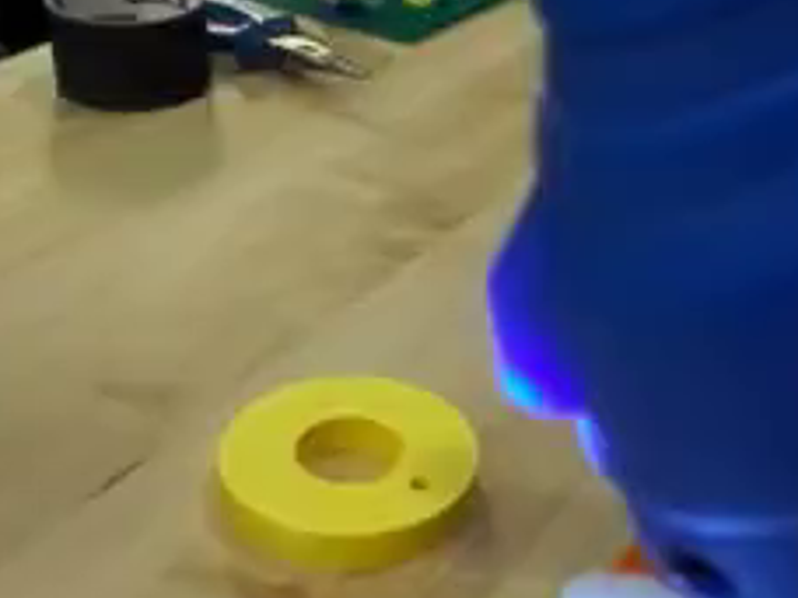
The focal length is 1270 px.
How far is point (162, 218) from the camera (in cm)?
59.2
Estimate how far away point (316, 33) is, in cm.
79.7
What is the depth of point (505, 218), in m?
0.612
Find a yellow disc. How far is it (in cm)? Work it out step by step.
Location: (348, 452)
Edge pixels: (218, 473), (474, 473)
Span in the image = 474 - 218 = 256 px
Actual span ~ 8.4 cm
Distance = focal length * actual span / span in the image = 1270 * 8.4 / 256 = 41.7 cm
